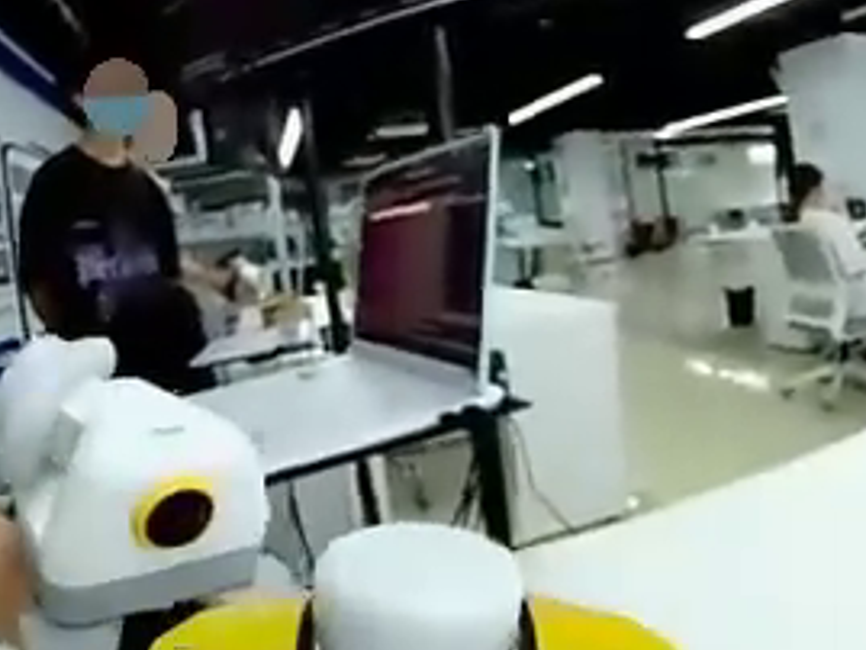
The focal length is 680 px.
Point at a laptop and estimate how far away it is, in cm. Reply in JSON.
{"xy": [420, 355], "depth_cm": 72.8}
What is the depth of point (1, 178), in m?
2.950
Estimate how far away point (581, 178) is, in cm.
549.5
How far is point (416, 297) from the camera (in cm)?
74.2
